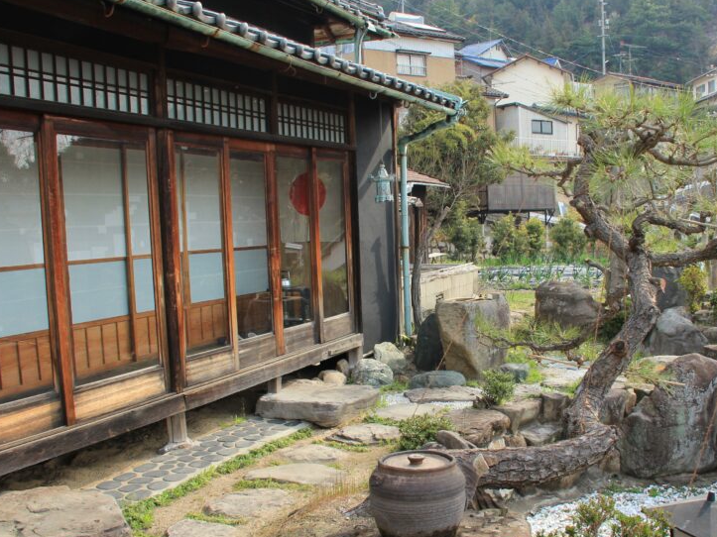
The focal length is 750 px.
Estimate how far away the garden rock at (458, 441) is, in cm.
625.4
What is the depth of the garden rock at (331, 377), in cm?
935.2
